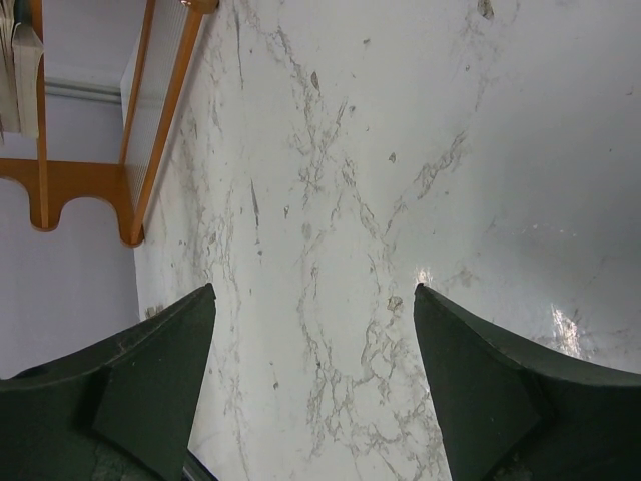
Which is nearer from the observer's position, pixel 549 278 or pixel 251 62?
pixel 549 278

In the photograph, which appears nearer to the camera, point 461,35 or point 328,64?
point 461,35

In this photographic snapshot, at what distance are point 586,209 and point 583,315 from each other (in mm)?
39

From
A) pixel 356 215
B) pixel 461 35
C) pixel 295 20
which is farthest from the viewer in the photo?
pixel 295 20

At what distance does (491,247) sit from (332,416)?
177 mm

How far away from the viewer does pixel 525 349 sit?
0.282ft

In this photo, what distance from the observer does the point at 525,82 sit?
0.518 ft

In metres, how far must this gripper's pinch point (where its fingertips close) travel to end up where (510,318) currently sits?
0.088

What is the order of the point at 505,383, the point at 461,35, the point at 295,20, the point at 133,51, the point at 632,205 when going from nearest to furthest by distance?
the point at 505,383 → the point at 632,205 → the point at 461,35 → the point at 295,20 → the point at 133,51

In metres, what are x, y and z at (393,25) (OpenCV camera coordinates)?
(0.041, -0.118, 0.213)

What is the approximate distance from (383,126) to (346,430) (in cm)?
20.2

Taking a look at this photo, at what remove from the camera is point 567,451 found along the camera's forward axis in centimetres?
6.1

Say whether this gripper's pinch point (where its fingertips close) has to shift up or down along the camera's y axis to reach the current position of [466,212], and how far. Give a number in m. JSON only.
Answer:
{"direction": "up", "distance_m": 0.034}

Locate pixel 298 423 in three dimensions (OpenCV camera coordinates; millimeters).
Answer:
(-16, 149, 319)

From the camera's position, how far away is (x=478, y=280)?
18.1 centimetres

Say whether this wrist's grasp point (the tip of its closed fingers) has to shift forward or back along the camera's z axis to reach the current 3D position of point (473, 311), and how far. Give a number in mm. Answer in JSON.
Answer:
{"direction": "forward", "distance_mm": 35}

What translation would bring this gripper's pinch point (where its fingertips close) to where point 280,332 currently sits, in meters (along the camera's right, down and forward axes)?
(-0.030, 0.057, 0.186)

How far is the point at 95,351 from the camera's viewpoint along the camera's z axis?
88mm

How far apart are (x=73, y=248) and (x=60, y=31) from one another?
1.336ft

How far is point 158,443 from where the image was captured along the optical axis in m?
0.097

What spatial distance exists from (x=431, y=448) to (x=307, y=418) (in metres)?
0.124

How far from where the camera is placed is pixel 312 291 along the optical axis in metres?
0.291

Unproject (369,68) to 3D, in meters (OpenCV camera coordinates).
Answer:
(0.030, -0.102, 0.230)

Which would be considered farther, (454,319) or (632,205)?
(632,205)

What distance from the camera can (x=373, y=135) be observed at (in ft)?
0.758

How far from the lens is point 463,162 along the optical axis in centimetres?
18.3

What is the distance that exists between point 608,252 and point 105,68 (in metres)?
0.918
